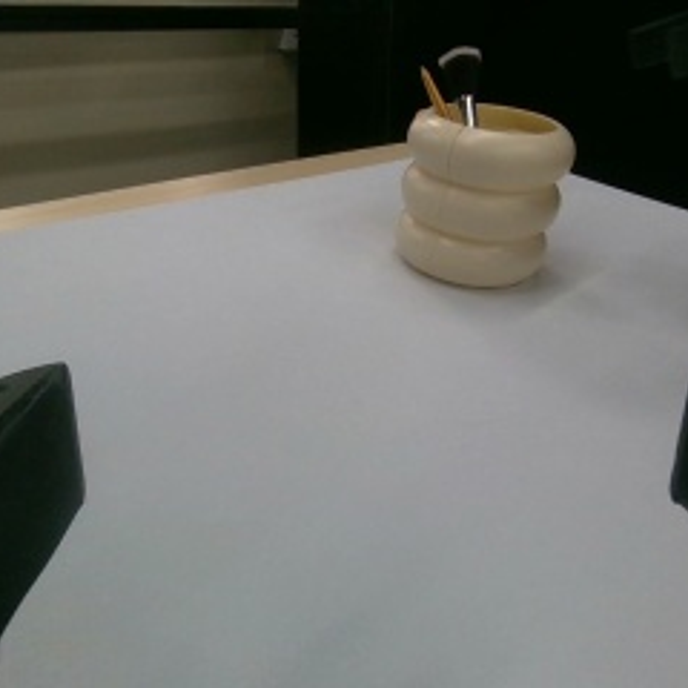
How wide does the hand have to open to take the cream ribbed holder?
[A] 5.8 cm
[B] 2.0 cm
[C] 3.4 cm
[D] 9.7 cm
D

